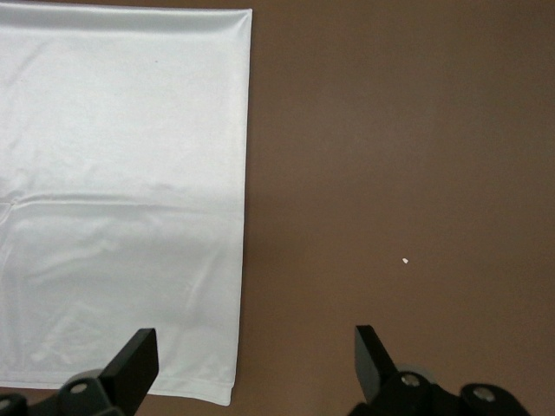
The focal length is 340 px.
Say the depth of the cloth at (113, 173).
~594 mm.

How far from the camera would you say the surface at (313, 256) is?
~604 mm.

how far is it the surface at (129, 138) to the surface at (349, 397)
~631 mm.

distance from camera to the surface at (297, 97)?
~564 mm.

